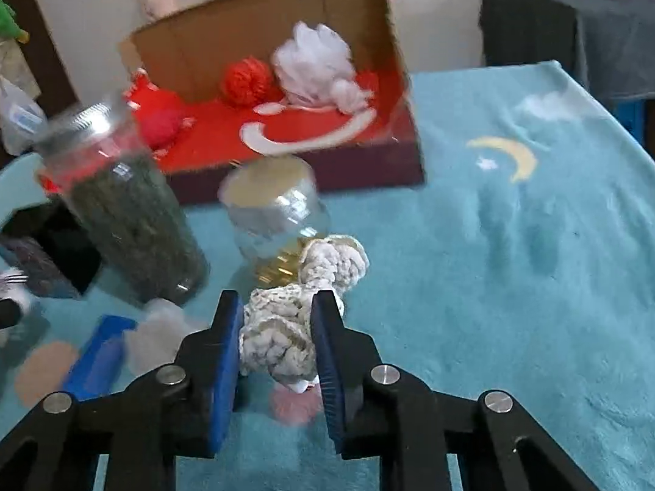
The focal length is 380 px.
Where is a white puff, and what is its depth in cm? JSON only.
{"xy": [318, 62], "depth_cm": 39.0}
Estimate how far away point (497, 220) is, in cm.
20.1
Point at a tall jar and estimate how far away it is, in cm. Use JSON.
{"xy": [132, 214], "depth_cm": 18.8}
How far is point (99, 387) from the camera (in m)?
0.17
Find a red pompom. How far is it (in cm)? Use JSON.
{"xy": [244, 80], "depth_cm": 43.4}
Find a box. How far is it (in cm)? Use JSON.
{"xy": [296, 123], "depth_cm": 37.7}
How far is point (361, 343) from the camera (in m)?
0.09
